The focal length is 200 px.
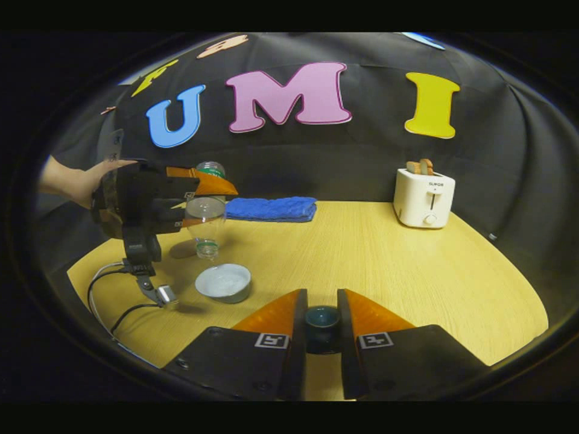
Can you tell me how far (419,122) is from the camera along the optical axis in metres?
0.41

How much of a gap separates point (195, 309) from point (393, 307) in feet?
0.93

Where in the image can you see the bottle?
[204,218]

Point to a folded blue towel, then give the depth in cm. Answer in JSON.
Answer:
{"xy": [271, 208], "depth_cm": 58.3}

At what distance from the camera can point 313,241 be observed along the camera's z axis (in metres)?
0.42

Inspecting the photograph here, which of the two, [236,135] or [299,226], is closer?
[299,226]

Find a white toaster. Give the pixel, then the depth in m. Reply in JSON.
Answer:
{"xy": [424, 198], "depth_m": 0.362}

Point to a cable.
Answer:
(89, 295)

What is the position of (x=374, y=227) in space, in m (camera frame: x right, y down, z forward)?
(0.214, 0.030, 0.451)

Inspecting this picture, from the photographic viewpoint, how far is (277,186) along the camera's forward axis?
66.1 centimetres

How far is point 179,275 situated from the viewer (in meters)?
0.32

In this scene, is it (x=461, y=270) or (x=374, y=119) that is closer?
(x=461, y=270)

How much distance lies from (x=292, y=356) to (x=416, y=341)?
5.3 centimetres

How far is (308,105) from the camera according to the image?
18.72 inches

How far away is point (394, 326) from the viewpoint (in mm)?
74

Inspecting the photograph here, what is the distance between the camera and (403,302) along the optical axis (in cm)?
20.6

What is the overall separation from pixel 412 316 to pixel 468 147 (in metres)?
0.61

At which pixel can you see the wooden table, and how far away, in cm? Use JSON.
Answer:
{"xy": [392, 271], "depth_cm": 28.0}

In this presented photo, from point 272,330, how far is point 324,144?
0.57 metres

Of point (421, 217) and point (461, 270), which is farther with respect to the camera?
point (421, 217)

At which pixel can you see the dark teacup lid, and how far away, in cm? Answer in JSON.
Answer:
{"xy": [321, 320], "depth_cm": 10.0}

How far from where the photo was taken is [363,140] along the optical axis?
503 millimetres

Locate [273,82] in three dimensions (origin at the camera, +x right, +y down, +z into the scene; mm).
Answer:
(-71, -461, 451)
